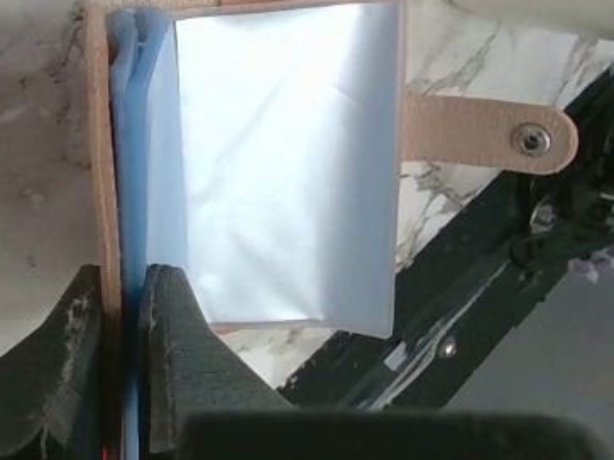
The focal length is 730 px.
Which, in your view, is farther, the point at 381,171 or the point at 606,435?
the point at 606,435

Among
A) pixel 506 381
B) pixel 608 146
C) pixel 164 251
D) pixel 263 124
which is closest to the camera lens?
pixel 164 251

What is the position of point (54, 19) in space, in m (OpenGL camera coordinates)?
(-0.069, 0.058, -0.190)

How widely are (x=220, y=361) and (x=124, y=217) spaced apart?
4.1 cm

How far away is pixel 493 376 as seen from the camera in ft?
1.645

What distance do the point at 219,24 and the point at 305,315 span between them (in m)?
0.079

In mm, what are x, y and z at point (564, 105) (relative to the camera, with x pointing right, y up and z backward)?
(146, 73, -455)

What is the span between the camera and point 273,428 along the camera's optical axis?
34 millimetres

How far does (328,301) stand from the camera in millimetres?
198

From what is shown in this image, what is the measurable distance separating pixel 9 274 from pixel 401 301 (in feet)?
0.735

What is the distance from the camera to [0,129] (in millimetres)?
188

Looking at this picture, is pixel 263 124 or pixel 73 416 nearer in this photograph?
pixel 73 416

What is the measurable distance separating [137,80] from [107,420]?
5.6 centimetres

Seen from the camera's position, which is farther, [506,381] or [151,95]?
[506,381]

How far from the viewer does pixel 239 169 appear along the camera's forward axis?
0.177 meters

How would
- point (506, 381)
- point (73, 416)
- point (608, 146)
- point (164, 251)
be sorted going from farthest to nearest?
point (506, 381), point (608, 146), point (164, 251), point (73, 416)

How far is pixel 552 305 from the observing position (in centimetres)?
53.8

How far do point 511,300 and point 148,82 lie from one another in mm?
396

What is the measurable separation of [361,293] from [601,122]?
331 millimetres

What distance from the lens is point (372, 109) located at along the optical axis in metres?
0.183

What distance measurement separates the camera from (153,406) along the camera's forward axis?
0.080m

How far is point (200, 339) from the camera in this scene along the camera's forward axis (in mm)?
102

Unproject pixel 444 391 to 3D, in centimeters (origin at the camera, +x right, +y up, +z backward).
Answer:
(7.7, -9.4, -45.4)
